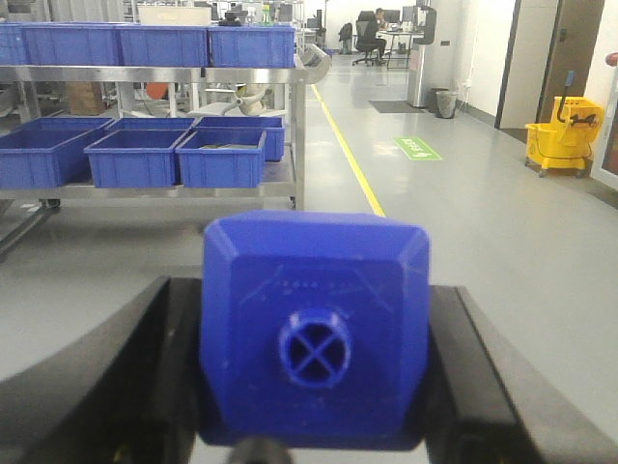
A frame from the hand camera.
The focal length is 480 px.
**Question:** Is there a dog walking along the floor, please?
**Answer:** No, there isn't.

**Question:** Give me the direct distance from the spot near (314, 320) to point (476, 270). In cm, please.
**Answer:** Approximately 228.3 centimetres.

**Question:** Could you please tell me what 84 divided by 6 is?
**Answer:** It is 14.

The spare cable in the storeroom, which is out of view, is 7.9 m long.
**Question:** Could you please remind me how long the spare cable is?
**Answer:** The spare cable is 7.9 m long.

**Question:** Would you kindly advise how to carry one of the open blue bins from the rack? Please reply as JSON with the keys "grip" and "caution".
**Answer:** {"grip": "hold it by two opposite sides", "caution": "keep it level so that nothing inside spills"}

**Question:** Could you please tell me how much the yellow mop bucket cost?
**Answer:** I'm sorry, but the photo can't show what the mop bucket cost.

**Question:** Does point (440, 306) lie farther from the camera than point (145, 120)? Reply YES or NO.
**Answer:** NO.

